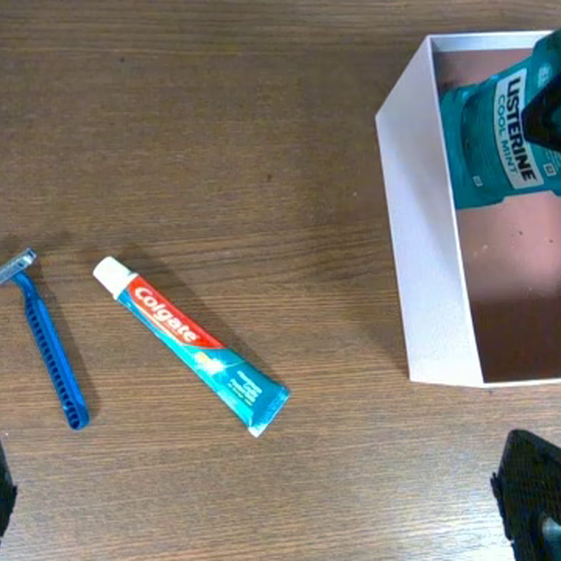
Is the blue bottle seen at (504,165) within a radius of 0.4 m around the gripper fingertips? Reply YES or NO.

YES

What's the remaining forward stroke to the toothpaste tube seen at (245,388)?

183 mm

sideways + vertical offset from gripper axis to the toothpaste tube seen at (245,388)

left by 8 mm, down by 126 mm

